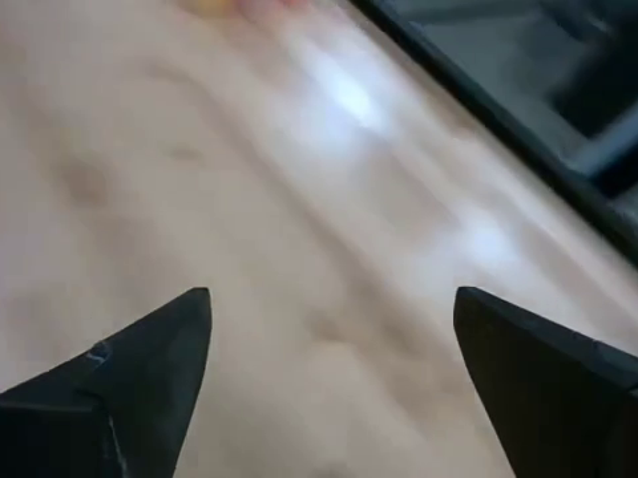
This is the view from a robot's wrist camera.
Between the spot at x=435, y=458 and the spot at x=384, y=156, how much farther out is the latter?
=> Behind the spot at x=435, y=458, at a greater camera distance, sits the spot at x=384, y=156, by 119 millimetres.
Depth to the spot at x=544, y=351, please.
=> The depth of the spot at x=544, y=351 is 76 millimetres.
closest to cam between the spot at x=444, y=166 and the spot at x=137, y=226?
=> The spot at x=444, y=166 and the spot at x=137, y=226 differ in depth, and the closer of them is the spot at x=137, y=226.
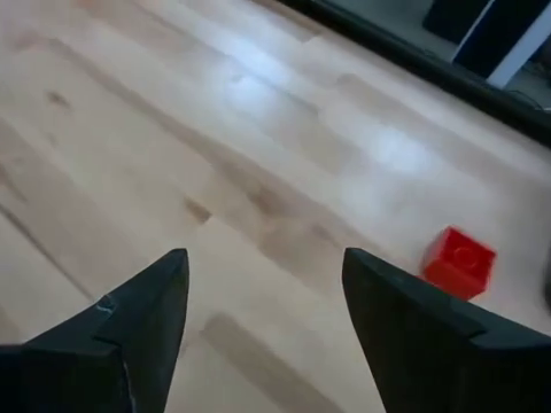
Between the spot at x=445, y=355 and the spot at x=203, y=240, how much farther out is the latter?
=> Behind the spot at x=445, y=355, at a greater camera distance, sits the spot at x=203, y=240, by 160 millimetres.
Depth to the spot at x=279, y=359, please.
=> The depth of the spot at x=279, y=359 is 197 millimetres.
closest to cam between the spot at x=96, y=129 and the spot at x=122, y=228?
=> The spot at x=96, y=129 and the spot at x=122, y=228 differ in depth, and the closer of them is the spot at x=122, y=228.
